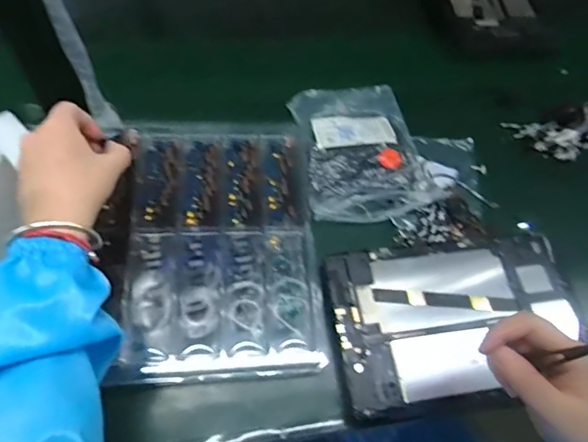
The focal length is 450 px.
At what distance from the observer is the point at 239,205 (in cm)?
47.5

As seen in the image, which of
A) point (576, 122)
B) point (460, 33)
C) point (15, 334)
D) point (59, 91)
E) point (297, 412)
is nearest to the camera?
point (15, 334)

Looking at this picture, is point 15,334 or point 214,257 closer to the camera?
point 15,334

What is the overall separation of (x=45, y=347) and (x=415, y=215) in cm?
37.8

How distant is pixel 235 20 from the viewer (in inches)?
39.34

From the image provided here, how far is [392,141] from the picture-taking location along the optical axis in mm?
535

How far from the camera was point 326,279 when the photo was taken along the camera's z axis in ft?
1.42

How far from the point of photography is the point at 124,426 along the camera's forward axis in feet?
1.24

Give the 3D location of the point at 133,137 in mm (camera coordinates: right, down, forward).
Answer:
(-174, -90, 497)

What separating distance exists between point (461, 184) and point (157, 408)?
397 mm

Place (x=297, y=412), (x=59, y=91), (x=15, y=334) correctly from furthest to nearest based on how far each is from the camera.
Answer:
(x=59, y=91), (x=297, y=412), (x=15, y=334)

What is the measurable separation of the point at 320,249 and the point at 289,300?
64 mm

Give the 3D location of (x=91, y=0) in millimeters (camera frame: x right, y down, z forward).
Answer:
(-408, -443, 923)

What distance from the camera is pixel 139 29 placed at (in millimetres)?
984

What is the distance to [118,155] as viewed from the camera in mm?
391

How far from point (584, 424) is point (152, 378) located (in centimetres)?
32.1

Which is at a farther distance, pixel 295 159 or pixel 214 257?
pixel 295 159

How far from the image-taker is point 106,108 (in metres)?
0.51

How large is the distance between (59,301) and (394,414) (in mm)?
271

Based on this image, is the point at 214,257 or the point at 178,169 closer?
the point at 214,257

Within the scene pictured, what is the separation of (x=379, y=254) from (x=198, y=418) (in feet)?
0.73

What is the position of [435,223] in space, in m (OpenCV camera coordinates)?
(0.158, 0.003, 0.502)

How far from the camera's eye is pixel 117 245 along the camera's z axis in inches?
17.06
